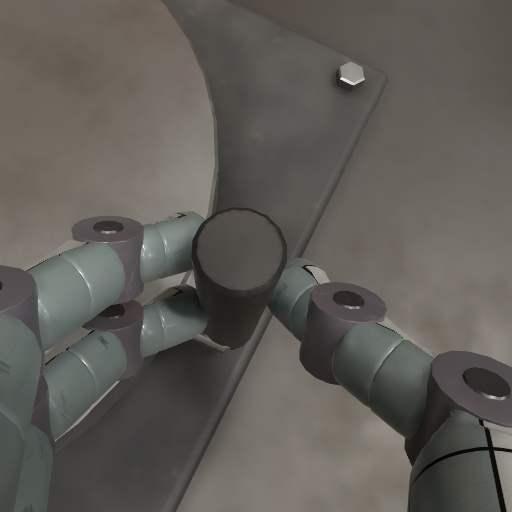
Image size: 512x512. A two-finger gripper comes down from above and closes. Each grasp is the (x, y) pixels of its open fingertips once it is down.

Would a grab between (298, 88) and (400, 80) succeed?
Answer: Yes

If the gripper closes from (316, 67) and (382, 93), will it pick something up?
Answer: Yes

